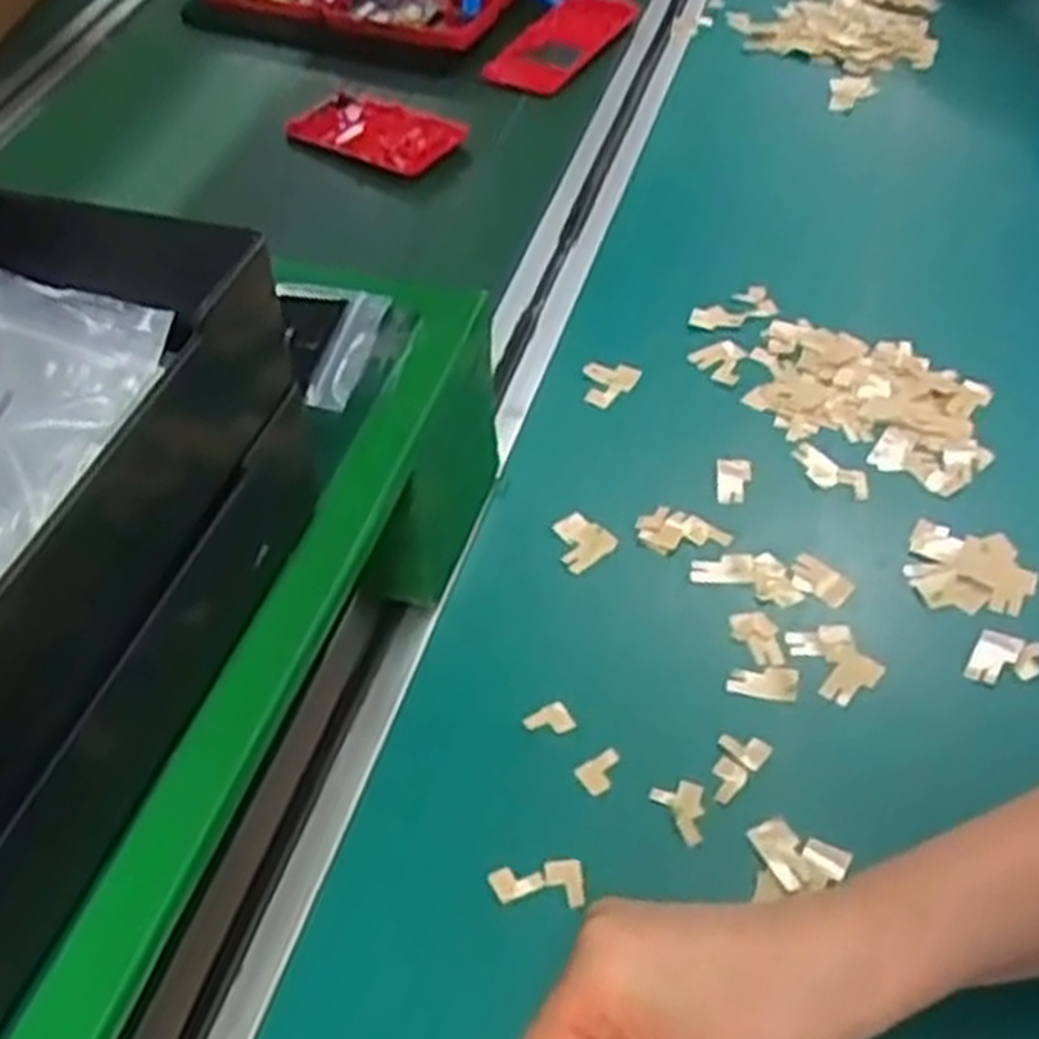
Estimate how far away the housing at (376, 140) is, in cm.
78.0
